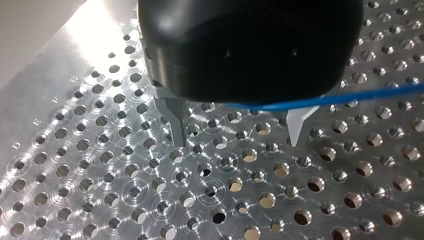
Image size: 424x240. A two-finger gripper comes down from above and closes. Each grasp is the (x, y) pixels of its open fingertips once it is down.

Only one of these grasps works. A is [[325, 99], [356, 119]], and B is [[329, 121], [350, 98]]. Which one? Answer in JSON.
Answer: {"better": "A", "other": "too_narrow"}

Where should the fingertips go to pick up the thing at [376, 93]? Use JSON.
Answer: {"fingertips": [[324, 87], [370, 121]]}

